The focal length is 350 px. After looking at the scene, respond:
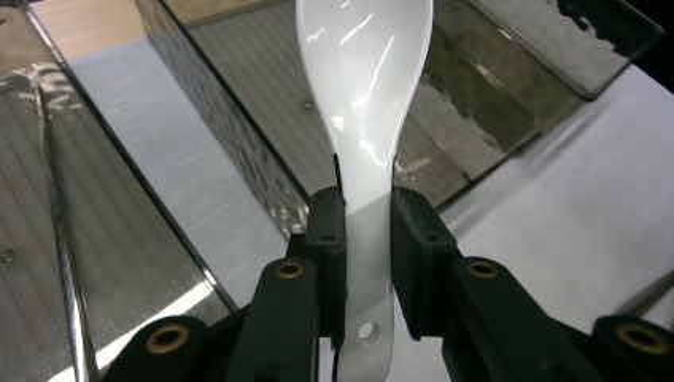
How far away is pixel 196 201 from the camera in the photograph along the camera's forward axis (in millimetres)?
223

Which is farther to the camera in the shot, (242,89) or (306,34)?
(242,89)

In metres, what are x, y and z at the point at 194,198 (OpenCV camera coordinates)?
(-0.093, 0.004, 0.224)

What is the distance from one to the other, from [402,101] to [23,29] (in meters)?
0.308

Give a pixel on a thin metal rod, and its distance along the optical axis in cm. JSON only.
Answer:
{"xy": [70, 285], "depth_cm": 18.5}

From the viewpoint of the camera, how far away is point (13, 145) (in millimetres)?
213

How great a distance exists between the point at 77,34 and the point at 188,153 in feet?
0.456

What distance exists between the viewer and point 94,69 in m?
0.253

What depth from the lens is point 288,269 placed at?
0.072 meters

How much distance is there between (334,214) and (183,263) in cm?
15.0

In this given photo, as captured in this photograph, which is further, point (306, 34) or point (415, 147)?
point (415, 147)

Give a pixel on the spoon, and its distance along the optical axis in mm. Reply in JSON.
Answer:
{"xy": [361, 120], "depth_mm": 89}

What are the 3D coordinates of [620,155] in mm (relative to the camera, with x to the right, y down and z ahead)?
(271, -34, 326)

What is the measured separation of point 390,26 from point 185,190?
7.13 inches

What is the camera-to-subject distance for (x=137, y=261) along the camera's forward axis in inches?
7.78

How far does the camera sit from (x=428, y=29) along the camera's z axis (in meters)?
0.091

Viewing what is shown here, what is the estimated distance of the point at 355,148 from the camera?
0.090 meters

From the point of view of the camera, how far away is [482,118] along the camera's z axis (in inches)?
9.38

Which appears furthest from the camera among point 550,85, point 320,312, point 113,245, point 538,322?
point 550,85
